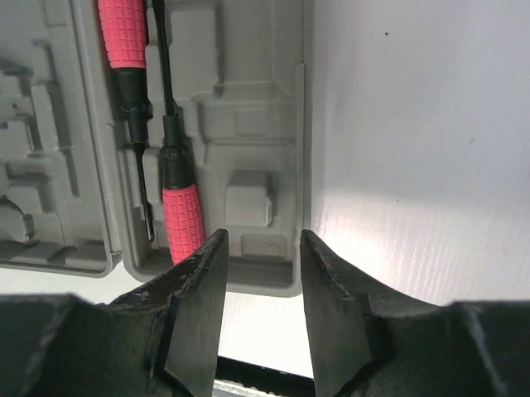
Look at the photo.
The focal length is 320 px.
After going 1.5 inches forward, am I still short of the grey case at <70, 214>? yes
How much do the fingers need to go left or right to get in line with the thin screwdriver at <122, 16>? 2.9 inches to the left
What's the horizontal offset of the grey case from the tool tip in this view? 5.5 inches to the left
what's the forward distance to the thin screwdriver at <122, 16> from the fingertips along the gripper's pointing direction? 3.8 inches
